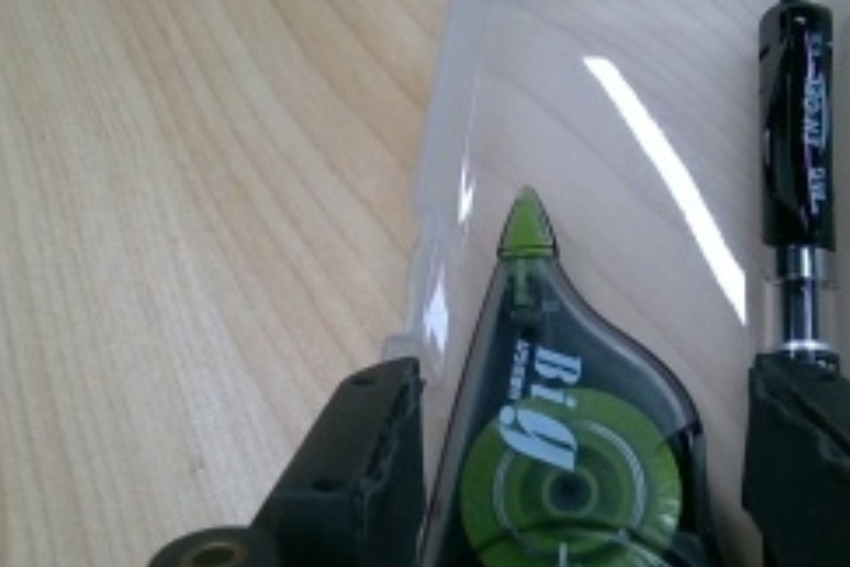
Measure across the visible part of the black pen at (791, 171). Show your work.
Real size ≈ 1.0 cm
Edge pixels: (765, 172), (832, 171)
Apparent size = √((832 − 765)² + (172 − 171)²) = 67 px
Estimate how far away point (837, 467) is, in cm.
7.2
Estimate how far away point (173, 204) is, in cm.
14.5
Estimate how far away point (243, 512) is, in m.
0.124
